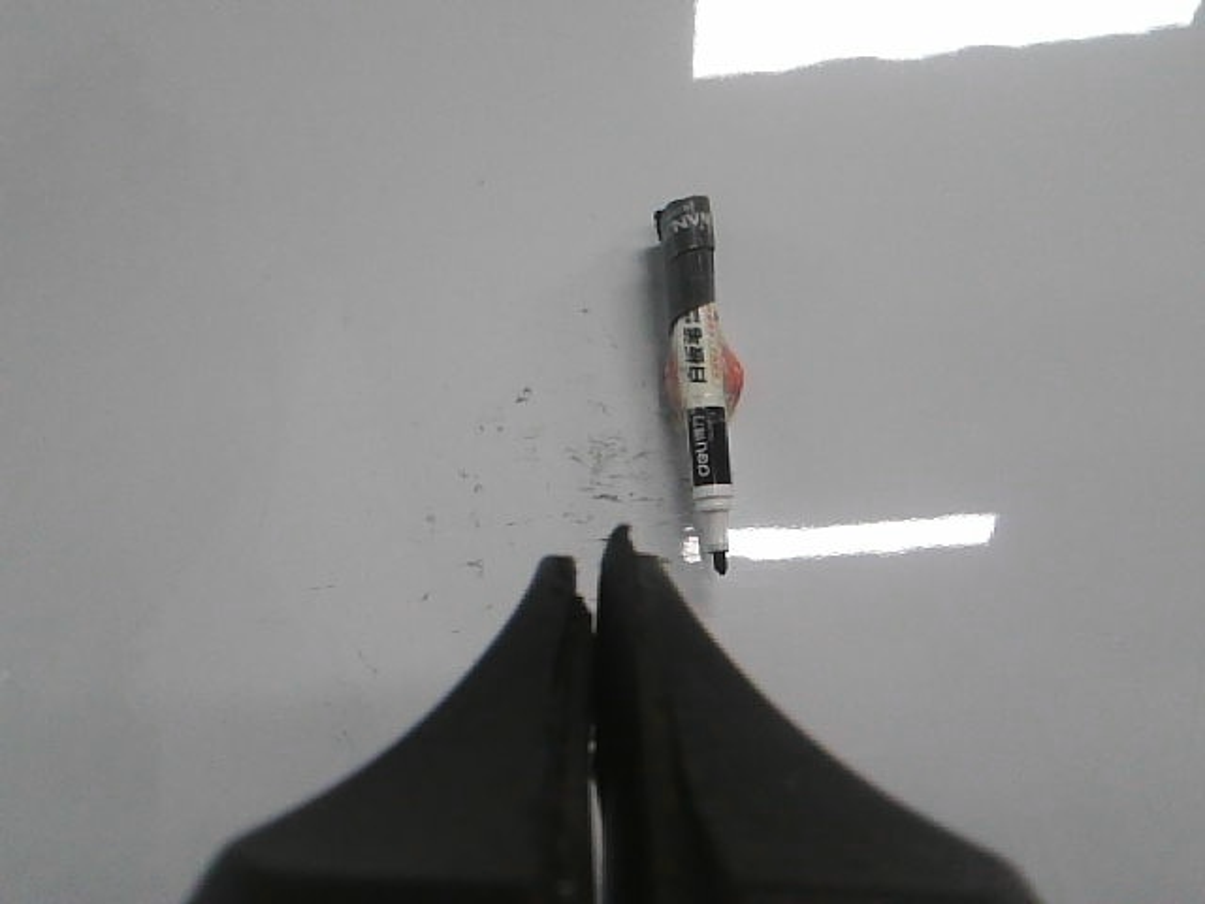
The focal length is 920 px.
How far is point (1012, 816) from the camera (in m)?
0.320
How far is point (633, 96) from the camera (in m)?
0.378
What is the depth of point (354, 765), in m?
0.327
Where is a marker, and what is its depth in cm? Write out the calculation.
Position in the image: (705, 377)
Edge pixels: (692, 196), (718, 570)
Size in the image = √((718 − 692)² + (570 − 196)²) = 375 px
Actual size ≈ 13.6 cm
Depth = focal length × actual size / size in the image = 920 × 13.6 / 375 = 33.4 cm
